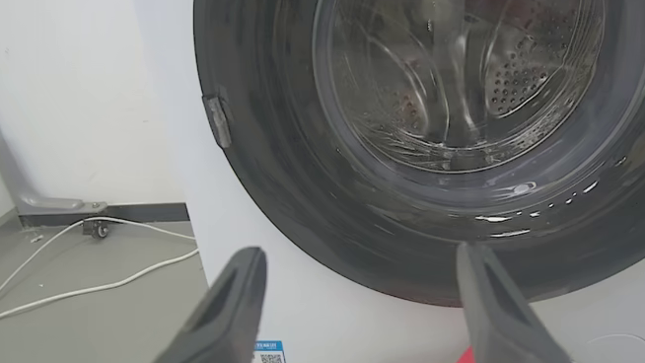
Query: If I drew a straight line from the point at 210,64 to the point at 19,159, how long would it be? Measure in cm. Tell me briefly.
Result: roughly 101.5 cm
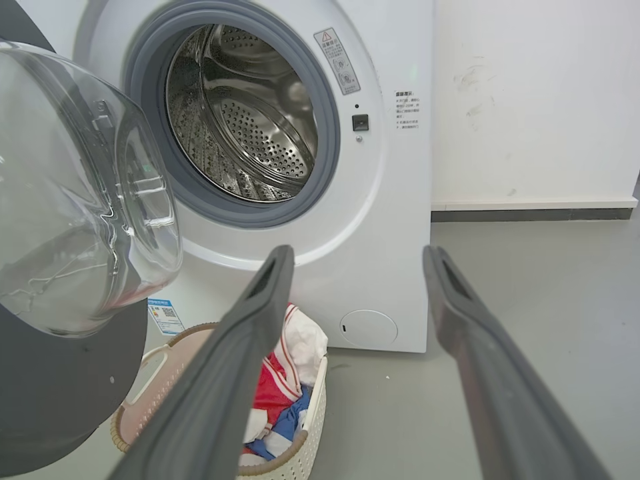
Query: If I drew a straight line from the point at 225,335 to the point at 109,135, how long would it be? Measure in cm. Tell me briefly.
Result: roughly 30.1 cm
